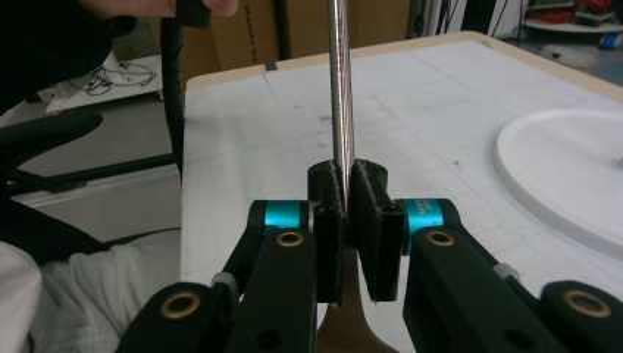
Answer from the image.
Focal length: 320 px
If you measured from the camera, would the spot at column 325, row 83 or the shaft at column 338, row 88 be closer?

shaft at column 338, row 88

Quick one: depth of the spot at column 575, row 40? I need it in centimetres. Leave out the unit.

235.3

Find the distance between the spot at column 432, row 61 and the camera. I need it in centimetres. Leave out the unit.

51.1

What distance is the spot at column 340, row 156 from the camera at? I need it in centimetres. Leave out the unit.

11.1

